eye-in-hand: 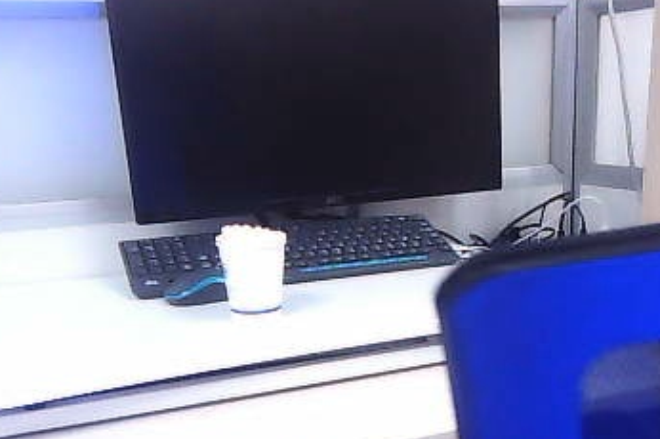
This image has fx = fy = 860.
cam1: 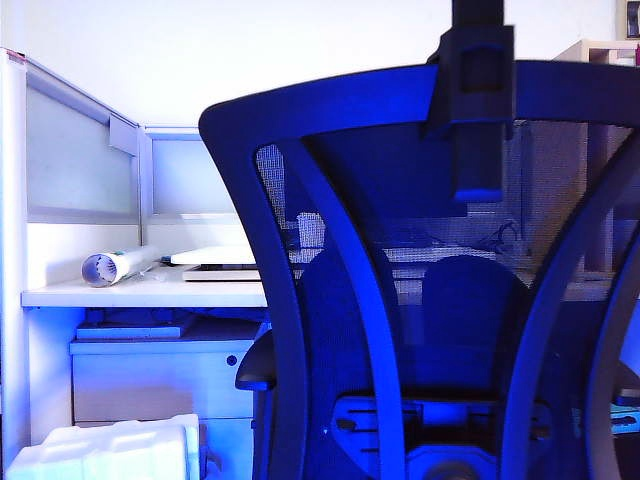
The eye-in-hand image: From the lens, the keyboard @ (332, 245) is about 1183mm away.
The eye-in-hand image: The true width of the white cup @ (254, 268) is 70mm.
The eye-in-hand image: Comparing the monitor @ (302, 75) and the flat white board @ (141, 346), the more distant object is the monitor.
